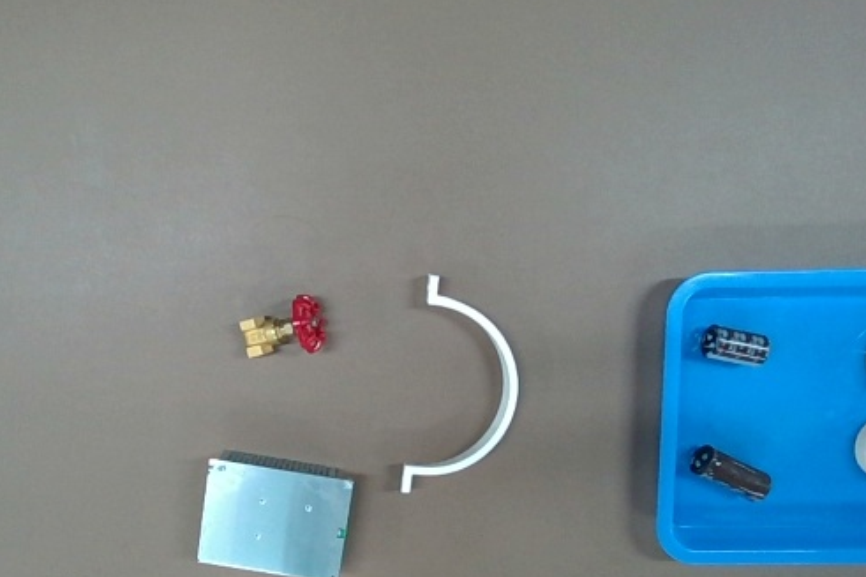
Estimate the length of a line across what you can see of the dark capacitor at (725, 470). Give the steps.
Actual size ≈ 7.0 cm
Opposite edges: (694, 455), (768, 492)
Size in the image = √((768 − 694)² + (492 − 455)²) = 83 px
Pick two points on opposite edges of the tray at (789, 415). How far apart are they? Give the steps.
Actual size ≈ 25.5 cm
Opposite edges: (774, 272), (774, 562)
Size in the image = 562 − 272 = 290 px
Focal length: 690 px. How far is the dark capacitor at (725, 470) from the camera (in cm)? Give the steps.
Distance = focal length × actual size ÷ size in the image = 690 × 7.0 ÷ 83 = 58.2 cm
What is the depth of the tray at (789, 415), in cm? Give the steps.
Distance = focal length × actual size ÷ size in the image = 690 × 25.5 ÷ 290 = 60.7 cm
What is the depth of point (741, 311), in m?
0.611
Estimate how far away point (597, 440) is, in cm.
63.2
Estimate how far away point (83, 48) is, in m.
0.601
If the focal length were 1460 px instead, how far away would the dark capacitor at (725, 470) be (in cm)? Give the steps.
Distance = focal length × actual size ÷ size in the image = 1460 × 7.0 ÷ 83 = 123.1 cm
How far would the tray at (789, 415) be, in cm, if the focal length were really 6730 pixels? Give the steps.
Distance = focal length × actual size ÷ size in the image = 6730 × 25.5 ÷ 290 = 591.8 cm
